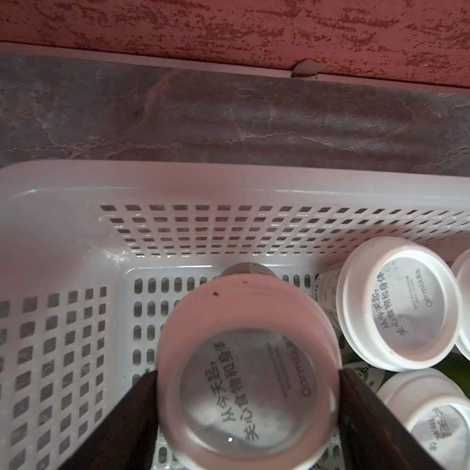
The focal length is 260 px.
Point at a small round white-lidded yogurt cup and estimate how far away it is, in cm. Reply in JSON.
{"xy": [388, 296], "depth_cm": 15.5}
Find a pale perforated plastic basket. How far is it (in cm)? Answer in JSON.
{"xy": [64, 288], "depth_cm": 14.0}
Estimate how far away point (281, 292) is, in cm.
9.1
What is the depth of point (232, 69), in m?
0.25
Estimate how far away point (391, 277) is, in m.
0.15
